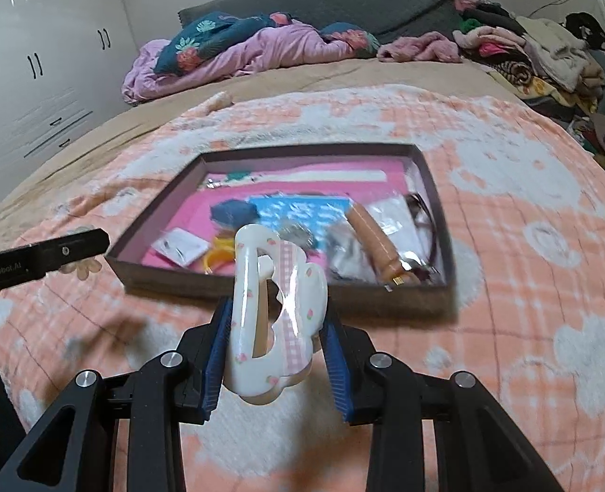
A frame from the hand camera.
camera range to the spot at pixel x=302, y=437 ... 6.0 inches
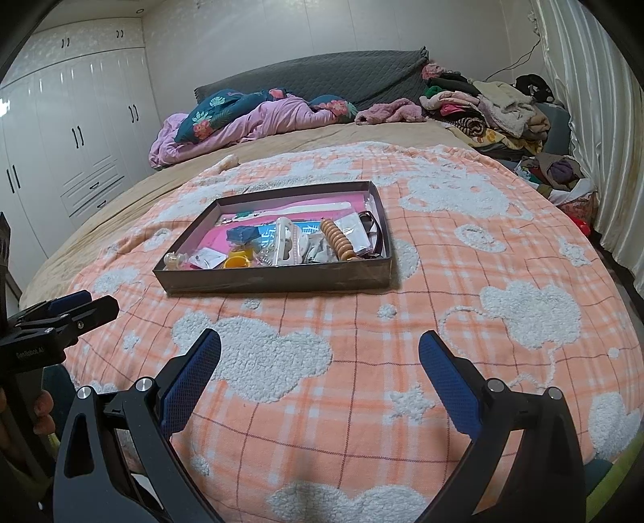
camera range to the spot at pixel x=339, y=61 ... 60.3 inches
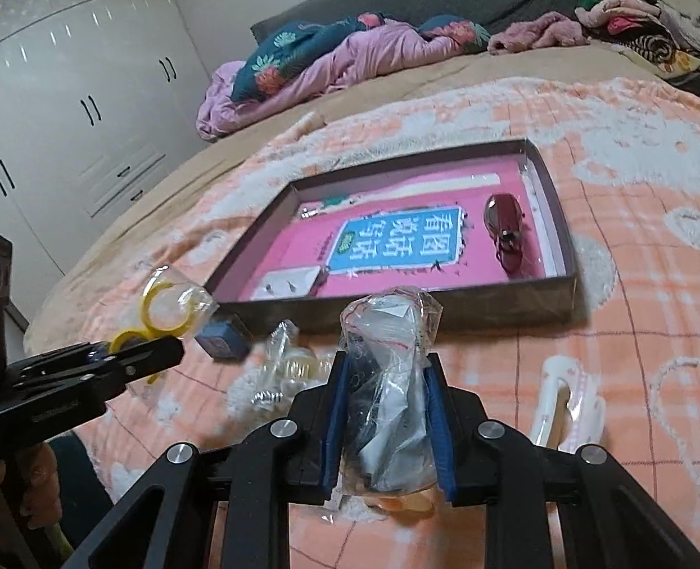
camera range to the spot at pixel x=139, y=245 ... 28.0 inches
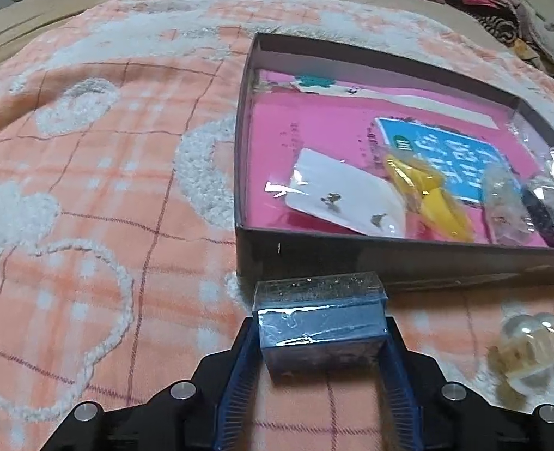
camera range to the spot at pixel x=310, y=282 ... 4.4 inches
